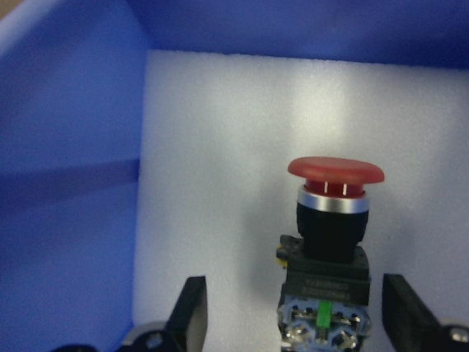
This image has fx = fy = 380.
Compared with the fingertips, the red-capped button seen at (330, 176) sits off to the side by 1.3 centimeters right.
